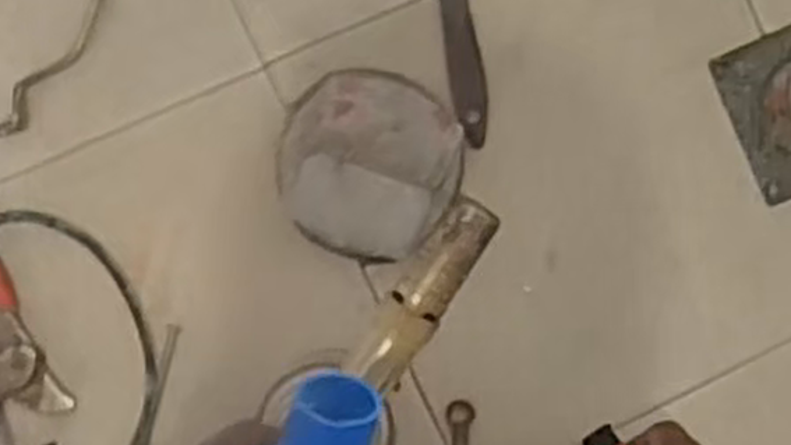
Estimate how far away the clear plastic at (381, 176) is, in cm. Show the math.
Edge pixels: (370, 68), (370, 262)
True span: about 11.7 cm
Span in the image = 262 - 68 = 194 px
Focal length: about 1090 px
Distance from the camera = focal length * true span / span in the image = 1090 * 11.7 / 194 = 65.7 cm
